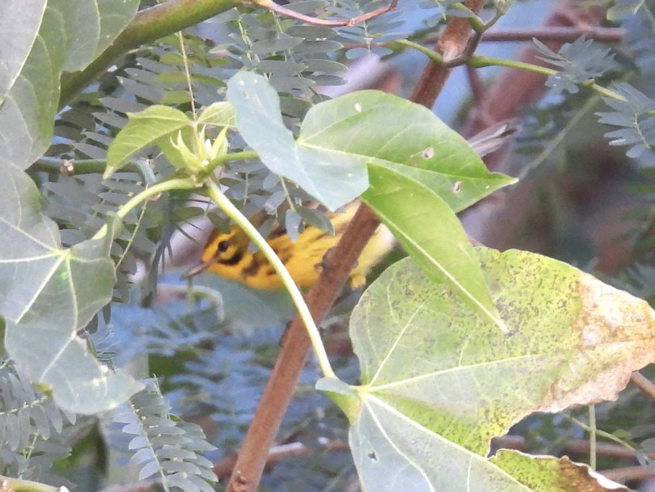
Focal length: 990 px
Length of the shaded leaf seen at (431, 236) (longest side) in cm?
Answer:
Approx. 6.8cm
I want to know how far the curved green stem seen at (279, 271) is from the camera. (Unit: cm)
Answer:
Approx. 34.4cm
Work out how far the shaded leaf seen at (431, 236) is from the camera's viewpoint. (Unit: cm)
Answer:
Approx. 31.8cm
